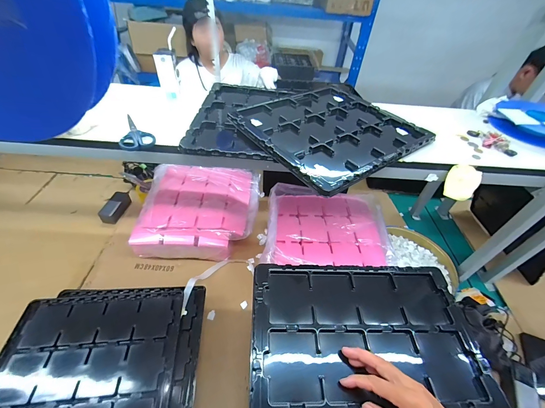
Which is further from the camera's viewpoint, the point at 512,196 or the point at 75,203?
the point at 75,203

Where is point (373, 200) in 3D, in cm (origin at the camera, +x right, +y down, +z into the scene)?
(33.4, -1.0, 81.6)

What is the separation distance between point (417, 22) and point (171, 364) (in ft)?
6.005

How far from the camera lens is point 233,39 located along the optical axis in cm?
208.9

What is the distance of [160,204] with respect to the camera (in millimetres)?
762

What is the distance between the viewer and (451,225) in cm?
102.0

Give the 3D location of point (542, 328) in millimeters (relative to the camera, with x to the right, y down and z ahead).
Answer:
(805, 371, 738)

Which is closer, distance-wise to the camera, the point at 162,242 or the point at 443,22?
the point at 162,242

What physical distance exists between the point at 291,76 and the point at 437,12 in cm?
110.6

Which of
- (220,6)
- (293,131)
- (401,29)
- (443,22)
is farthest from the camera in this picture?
(220,6)

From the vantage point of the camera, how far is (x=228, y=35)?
82.16 inches

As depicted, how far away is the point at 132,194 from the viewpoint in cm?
100.7

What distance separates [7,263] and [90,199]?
321mm

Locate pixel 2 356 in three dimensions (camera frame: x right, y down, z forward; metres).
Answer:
(-0.592, 0.335, 0.545)

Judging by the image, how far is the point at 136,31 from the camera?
1729 mm

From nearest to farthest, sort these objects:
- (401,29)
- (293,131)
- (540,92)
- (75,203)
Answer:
(293,131) < (540,92) < (75,203) < (401,29)

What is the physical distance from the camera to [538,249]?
0.764 meters

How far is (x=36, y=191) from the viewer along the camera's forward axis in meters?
1.009

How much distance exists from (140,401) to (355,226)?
0.674m

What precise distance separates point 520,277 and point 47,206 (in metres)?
1.764

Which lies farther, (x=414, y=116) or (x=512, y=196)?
(x=414, y=116)

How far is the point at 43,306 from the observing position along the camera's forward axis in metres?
0.621

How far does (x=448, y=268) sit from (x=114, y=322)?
998mm
